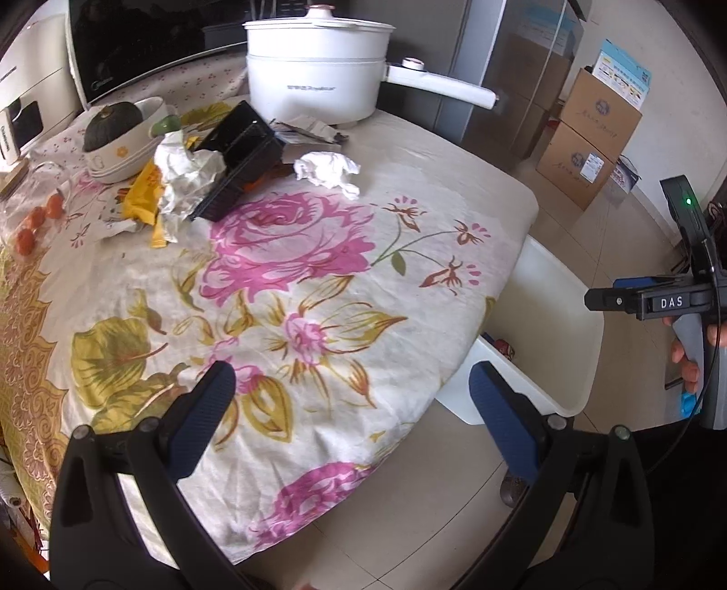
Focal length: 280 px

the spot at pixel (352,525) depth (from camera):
34.6 centimetres
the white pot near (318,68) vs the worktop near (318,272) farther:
the white pot
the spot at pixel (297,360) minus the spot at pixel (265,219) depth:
-6.6 centimetres
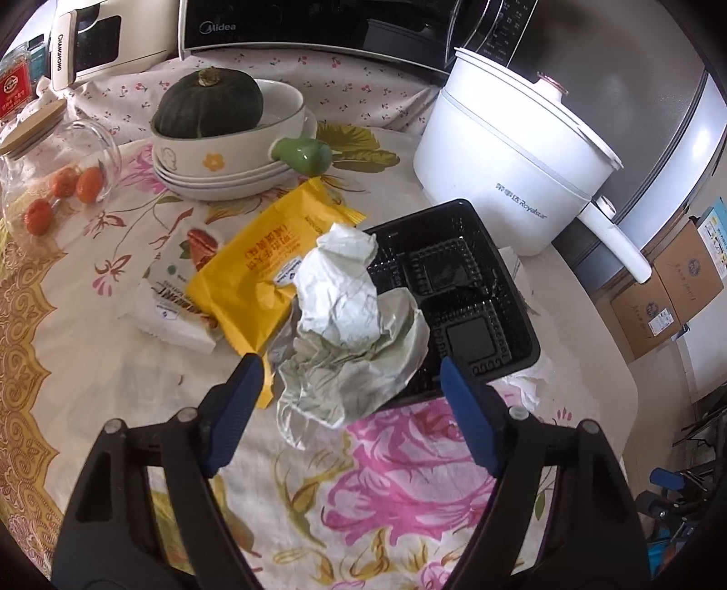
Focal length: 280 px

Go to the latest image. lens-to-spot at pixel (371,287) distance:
11.6 centimetres
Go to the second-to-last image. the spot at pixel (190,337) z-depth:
19.2 centimetres
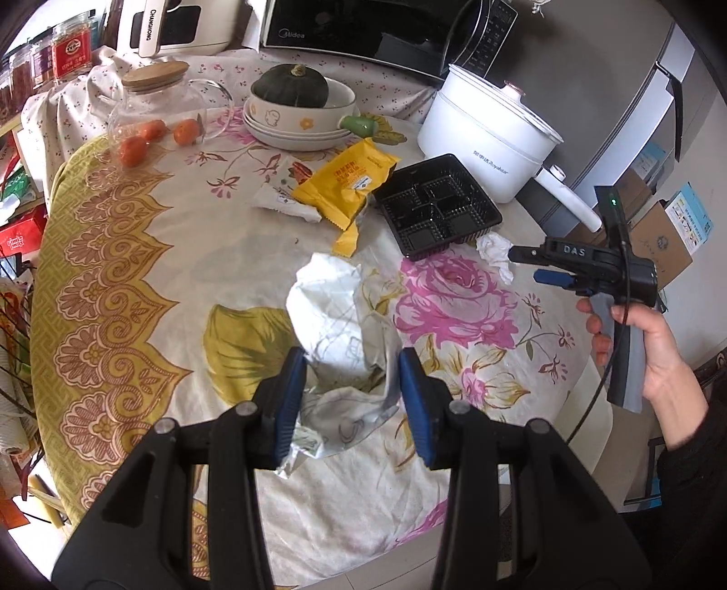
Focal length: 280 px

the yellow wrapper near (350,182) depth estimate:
29.5 centimetres
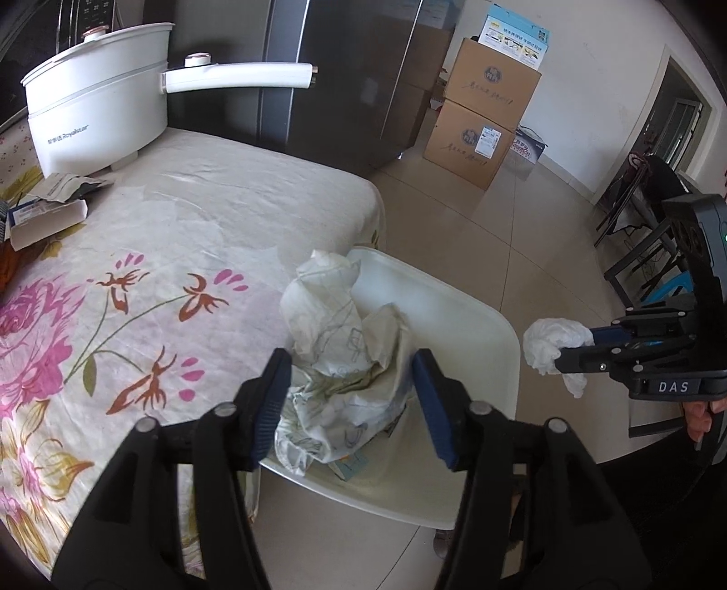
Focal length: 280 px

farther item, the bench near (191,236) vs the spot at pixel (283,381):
the bench near (191,236)
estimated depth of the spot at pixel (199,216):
20.4 centimetres
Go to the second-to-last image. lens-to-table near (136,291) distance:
18.7 centimetres
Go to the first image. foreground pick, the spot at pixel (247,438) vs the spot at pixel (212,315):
the spot at pixel (247,438)
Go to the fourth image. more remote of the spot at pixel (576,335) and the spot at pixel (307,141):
the spot at pixel (307,141)
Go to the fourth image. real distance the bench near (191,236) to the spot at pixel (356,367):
16.4 centimetres
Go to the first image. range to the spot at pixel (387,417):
17.6 centimetres
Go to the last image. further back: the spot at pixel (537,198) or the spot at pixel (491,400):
the spot at pixel (537,198)
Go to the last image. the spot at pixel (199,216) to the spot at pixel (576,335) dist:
29.8 centimetres
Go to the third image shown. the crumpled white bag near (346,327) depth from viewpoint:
12.7 centimetres
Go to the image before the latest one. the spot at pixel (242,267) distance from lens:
23.2 centimetres
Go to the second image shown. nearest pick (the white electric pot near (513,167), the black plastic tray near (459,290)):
the black plastic tray
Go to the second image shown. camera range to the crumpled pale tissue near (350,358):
11.6 centimetres
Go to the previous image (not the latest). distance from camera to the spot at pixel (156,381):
15.9 centimetres
